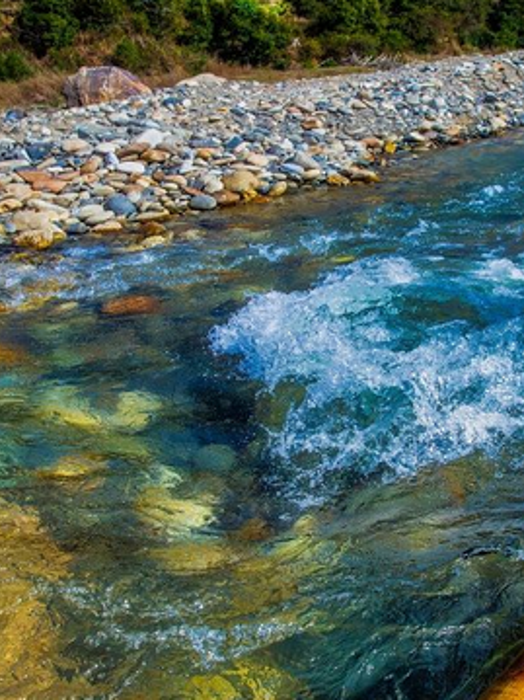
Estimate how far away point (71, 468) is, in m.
4.125
